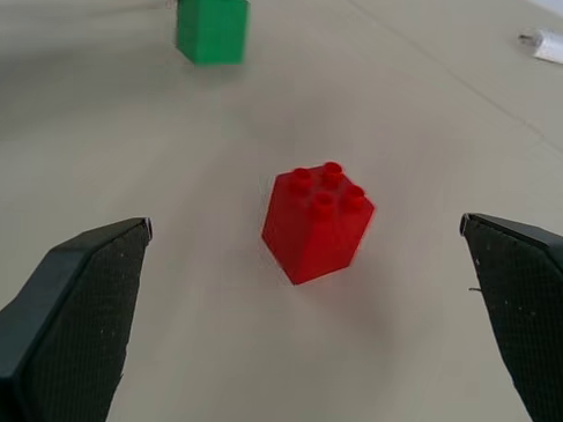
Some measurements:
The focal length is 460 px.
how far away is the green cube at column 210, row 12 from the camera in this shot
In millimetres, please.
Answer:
The camera is 294 mm from the green cube at column 210, row 12.
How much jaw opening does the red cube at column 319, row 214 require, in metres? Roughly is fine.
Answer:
About 0.05 m, judging by the image.
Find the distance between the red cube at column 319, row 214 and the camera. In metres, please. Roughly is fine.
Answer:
Around 0.17 m.
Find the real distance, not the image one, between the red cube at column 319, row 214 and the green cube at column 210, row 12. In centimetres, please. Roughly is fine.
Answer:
Close to 18 cm.
